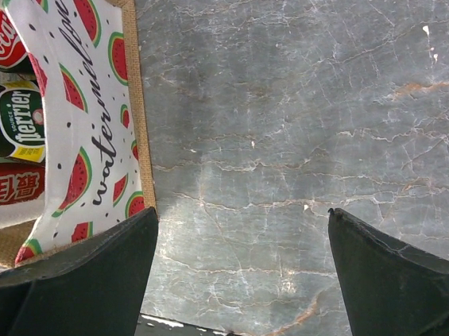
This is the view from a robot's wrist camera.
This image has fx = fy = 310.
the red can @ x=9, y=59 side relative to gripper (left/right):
left
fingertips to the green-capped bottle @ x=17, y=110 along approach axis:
7 centimeters
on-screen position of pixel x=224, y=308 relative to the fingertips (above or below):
below
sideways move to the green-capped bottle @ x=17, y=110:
14 centimeters to the left
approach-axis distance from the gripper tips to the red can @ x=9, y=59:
10 centimeters
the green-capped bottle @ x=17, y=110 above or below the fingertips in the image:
above
